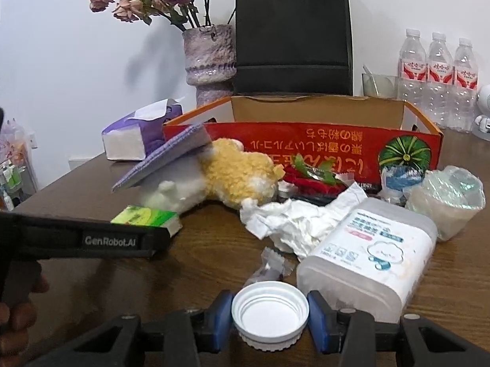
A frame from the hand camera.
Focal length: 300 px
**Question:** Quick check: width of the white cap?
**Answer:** 3.1 cm.

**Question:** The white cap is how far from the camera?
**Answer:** 11.7 cm.

